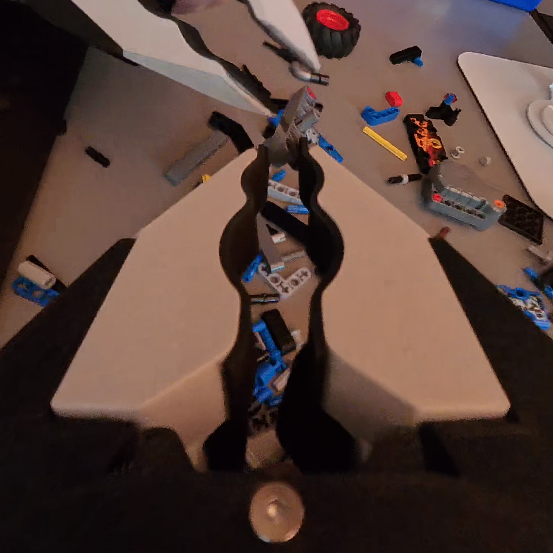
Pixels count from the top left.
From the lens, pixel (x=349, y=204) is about 0.103 metres away.
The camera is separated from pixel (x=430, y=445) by 0.066 metres.
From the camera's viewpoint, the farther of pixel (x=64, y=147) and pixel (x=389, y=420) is pixel (x=64, y=147).
